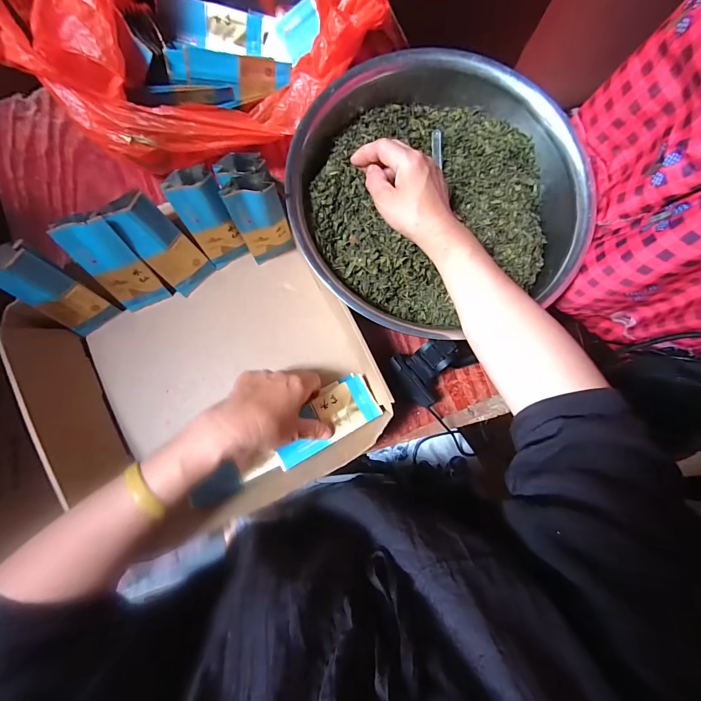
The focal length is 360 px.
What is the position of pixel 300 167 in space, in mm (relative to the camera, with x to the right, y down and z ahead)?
(-55, -202, 391)

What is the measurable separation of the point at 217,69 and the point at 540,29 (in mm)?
858

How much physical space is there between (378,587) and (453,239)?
30.4 centimetres

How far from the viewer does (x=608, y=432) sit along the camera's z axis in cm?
26.0

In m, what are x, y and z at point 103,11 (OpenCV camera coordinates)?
(-0.252, -0.346, 0.364)

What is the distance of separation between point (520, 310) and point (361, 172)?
0.750ft

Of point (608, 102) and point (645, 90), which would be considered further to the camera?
point (608, 102)

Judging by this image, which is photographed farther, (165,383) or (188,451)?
(165,383)

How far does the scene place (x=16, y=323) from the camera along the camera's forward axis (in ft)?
1.24

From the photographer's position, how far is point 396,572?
0.921 feet

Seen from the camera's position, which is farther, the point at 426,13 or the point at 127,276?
the point at 426,13

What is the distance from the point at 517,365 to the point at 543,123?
0.966 ft

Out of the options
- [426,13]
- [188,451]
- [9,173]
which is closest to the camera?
[188,451]

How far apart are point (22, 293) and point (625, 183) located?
63.0 cm

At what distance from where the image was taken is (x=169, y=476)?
0.29 m

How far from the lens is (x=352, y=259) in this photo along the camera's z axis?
0.39 metres

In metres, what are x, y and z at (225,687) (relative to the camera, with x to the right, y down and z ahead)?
(-0.073, 0.197, 0.208)

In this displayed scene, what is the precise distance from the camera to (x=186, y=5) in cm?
42.8

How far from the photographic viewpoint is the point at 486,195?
409 millimetres

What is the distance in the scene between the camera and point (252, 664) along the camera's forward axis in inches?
8.46

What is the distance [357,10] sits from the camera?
15.50 inches

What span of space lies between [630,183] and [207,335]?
496 millimetres

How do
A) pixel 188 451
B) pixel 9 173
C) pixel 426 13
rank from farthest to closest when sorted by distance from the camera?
pixel 426 13, pixel 9 173, pixel 188 451
